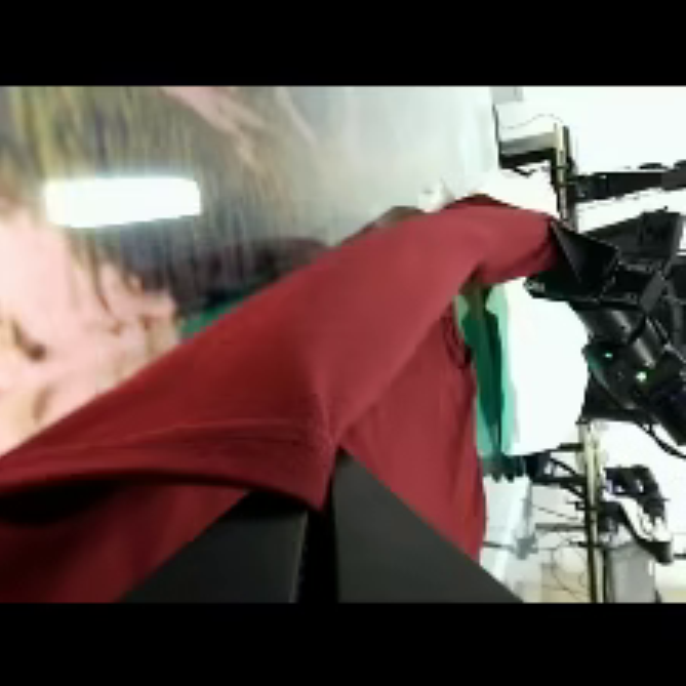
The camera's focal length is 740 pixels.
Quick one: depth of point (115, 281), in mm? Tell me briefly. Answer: Point (115, 281) appears at a camera distance of 296 mm.
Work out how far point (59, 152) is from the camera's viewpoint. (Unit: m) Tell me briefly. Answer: Seen from the camera, point (59, 152) lies at a depth of 0.271 m.
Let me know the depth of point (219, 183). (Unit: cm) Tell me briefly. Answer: Measured from the camera, point (219, 183) is 38.1 cm away.
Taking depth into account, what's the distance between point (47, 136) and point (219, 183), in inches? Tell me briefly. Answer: The distance separating point (47, 136) and point (219, 183) is roughly 4.8 in.
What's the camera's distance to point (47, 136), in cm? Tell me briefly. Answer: Looking through the camera, point (47, 136) is about 26.6 cm away.
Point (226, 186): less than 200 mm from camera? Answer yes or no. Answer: no
